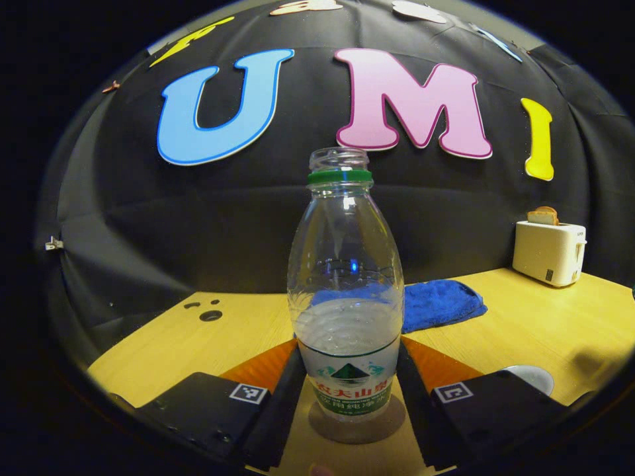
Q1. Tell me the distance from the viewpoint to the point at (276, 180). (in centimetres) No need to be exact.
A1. 36 centimetres, roughly.

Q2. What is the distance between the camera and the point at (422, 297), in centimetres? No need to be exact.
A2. 35 centimetres or so.

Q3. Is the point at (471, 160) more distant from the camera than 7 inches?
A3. Yes.

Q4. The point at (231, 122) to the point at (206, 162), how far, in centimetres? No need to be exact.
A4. Around 10 centimetres, point to point.

